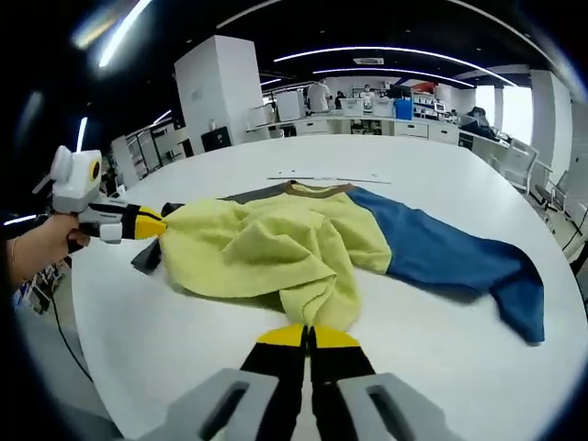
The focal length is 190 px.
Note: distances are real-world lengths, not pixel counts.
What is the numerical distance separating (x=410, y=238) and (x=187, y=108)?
3.445 meters

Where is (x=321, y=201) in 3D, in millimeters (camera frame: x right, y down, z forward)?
(28, -55, 313)

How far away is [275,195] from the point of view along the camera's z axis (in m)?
0.370

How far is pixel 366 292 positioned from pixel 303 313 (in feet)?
0.236

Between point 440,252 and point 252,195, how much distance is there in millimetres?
354

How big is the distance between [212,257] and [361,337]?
0.181 meters

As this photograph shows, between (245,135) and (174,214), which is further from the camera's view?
(245,135)

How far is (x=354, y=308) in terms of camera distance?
15.2cm

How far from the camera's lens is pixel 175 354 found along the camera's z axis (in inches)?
5.31

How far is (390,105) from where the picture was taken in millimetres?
1663

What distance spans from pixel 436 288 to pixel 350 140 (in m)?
0.742

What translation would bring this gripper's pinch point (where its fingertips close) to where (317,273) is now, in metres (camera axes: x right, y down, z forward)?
(0.000, -0.024, 0.030)

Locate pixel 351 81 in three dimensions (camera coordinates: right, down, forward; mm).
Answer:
(1548, -5034, 4700)

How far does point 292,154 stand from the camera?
2.075ft

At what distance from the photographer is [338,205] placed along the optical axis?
0.293 m

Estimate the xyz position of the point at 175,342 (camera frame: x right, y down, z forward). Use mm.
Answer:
(-133, 111, 146)

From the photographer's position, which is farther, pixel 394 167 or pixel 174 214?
pixel 394 167

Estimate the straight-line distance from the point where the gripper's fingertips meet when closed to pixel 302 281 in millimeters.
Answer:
37

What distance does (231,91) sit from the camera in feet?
6.719

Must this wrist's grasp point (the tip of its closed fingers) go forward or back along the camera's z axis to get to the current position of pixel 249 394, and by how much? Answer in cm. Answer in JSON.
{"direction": "back", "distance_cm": 8.2}

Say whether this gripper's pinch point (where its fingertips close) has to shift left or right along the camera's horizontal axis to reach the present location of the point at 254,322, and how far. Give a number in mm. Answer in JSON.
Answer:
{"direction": "left", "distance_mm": 57}

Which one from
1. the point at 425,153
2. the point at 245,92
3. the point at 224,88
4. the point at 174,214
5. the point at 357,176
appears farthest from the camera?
the point at 245,92

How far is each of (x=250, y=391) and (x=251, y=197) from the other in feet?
1.209

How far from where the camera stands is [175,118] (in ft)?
7.804

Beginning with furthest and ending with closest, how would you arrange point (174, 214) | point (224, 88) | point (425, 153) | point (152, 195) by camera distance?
1. point (224, 88)
2. point (152, 195)
3. point (425, 153)
4. point (174, 214)

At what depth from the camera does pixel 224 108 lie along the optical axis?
6.794 ft

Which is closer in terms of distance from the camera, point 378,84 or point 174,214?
point 174,214
